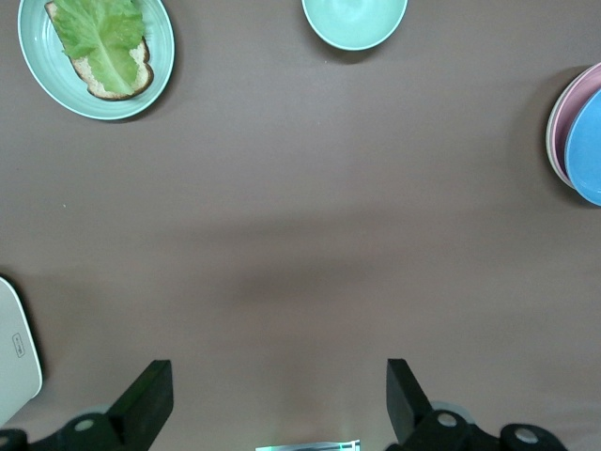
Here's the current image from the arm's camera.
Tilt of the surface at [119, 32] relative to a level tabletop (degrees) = 22°
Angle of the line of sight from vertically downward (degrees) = 13°
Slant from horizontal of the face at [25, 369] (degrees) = 88°
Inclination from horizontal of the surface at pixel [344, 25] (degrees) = 14°
